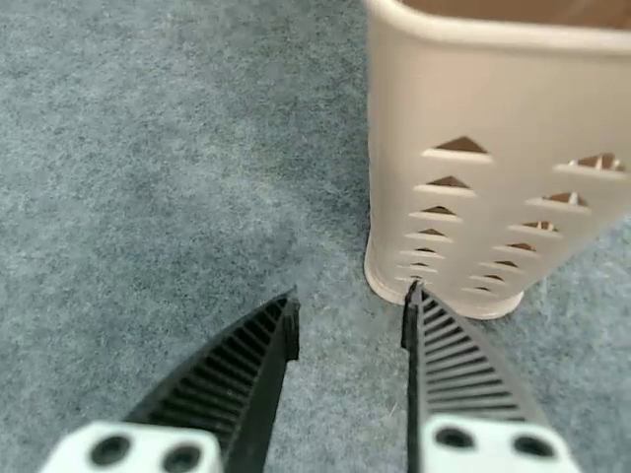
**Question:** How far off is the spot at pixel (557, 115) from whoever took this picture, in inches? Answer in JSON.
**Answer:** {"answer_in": 3.0}

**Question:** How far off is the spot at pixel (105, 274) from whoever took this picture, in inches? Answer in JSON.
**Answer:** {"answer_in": 8.7}

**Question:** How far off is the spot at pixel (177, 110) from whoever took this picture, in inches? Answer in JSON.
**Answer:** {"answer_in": 10.3}

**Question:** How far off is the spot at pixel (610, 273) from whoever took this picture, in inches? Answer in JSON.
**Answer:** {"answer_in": 8.0}

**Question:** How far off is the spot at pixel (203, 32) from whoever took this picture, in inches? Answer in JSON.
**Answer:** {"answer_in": 11.3}

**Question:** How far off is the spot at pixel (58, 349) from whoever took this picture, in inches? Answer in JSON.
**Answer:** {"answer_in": 8.1}

